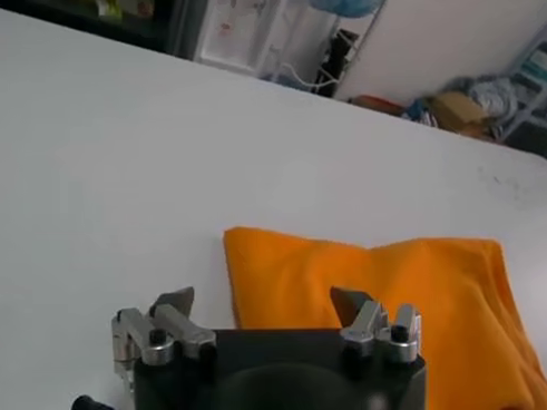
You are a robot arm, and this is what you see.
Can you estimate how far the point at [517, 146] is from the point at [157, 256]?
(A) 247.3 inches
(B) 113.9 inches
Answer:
B
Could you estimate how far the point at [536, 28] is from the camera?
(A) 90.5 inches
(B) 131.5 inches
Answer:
A
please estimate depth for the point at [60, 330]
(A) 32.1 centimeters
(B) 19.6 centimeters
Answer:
B
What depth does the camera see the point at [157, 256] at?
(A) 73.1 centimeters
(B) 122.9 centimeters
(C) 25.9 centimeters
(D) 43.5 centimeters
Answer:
C
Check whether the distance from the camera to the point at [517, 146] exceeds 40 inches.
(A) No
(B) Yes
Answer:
B
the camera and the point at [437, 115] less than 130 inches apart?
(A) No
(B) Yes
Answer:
B
